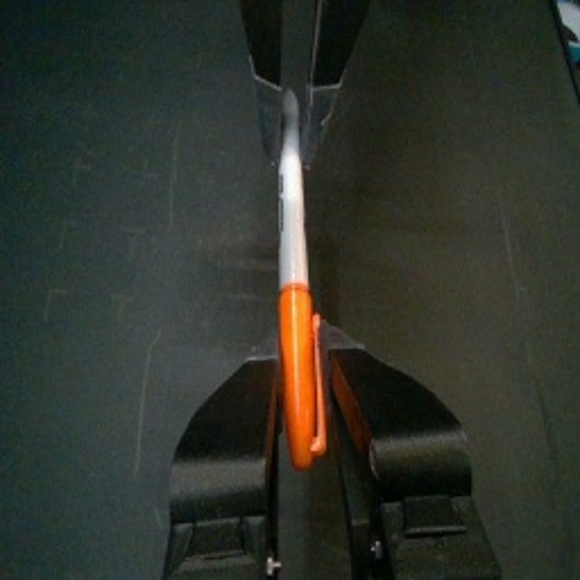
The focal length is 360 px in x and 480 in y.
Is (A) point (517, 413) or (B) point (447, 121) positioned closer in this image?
(A) point (517, 413)

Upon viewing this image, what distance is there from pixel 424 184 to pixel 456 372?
12.1 cm

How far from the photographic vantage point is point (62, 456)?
21.2 centimetres

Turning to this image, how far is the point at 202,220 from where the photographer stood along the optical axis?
266 mm

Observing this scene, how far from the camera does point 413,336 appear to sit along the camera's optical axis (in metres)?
0.258

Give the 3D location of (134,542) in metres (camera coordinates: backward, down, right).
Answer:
(-0.204, 0.108, -0.090)

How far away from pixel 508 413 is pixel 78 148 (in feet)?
1.165

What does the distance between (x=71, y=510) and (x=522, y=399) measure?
11.94 inches

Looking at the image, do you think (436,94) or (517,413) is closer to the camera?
(517,413)

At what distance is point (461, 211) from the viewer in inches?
11.70

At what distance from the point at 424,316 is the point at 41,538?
26.6 cm

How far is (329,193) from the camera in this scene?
28.4 cm

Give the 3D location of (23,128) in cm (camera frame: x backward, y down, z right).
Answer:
(-27.3, -9.7, -20.7)

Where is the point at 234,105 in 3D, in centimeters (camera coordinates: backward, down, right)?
(-29.9, -12.0, -4.6)

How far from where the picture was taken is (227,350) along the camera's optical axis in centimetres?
24.1

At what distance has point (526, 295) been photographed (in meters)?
0.280

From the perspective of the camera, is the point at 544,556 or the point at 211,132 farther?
the point at 211,132

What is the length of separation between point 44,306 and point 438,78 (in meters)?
0.363

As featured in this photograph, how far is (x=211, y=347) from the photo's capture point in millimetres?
239

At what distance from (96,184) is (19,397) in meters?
0.123

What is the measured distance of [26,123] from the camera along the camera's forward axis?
0.901 feet
